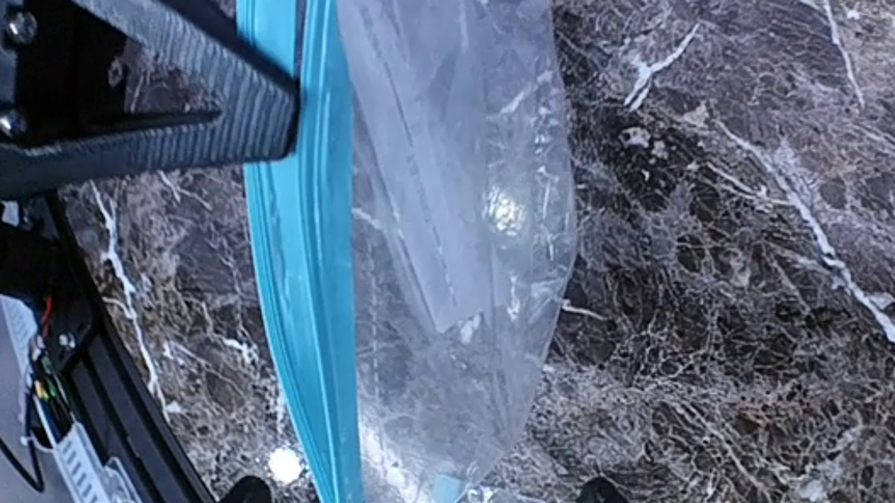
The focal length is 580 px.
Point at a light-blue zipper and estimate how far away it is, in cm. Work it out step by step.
Pixel: (299, 194)
Edges: (249, 204), (351, 200)
Size in pixels = √((351 - 249)² + (204 - 200)²) = 102 px
True size ≈ 2.2 cm
Distance = focal length × true size / size in pixels = 580 × 2.2 / 102 = 12.5 cm
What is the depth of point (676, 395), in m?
0.247
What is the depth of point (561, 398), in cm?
26.9
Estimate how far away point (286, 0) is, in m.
0.107
